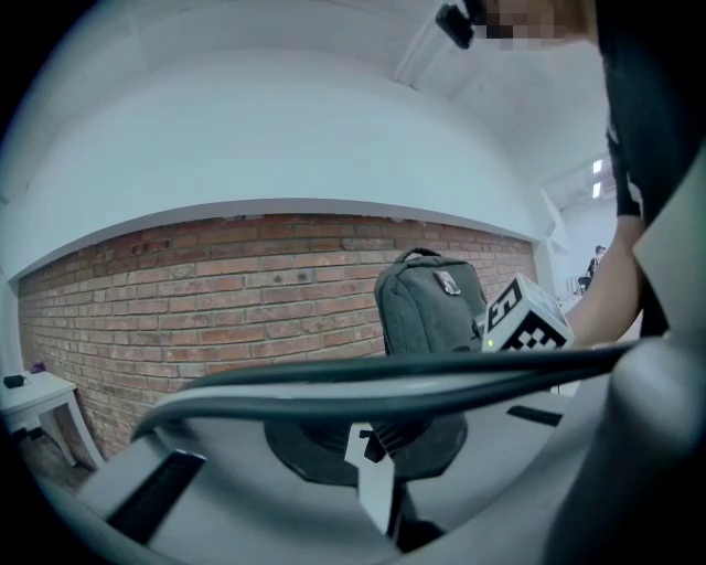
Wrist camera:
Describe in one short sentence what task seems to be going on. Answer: A person seems to be holding a gripper device with black-and-white markers near a bag.
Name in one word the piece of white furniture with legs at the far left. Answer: Table
Would the surface at (371, 351) be more than 0.3 meters from the camera in this shot? Answer: Yes
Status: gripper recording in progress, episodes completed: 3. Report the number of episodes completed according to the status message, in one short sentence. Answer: The status message says 3 episodes are completed.
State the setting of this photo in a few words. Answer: Indoor room with a brick wall
Looking at this photo, would you say the surface at (309, 176) is nearer to the camera than the surface at (482, 310)? Answer: No
